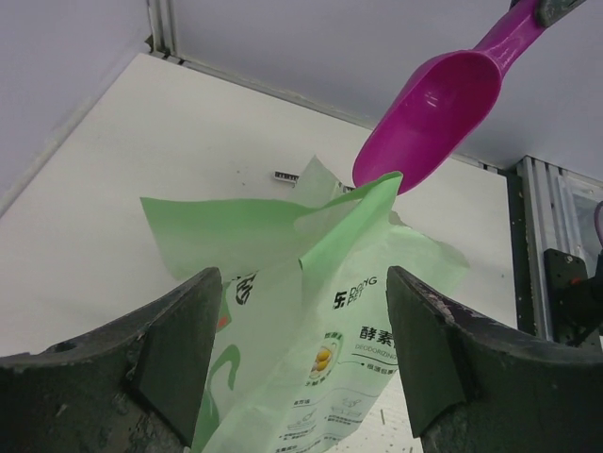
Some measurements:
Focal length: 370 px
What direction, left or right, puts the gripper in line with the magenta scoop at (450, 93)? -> right
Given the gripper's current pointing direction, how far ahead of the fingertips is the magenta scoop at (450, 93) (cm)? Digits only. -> 15.1
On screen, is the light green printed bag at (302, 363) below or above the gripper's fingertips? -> below
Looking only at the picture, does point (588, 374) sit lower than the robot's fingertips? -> yes
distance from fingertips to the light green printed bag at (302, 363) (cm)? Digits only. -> 9.9
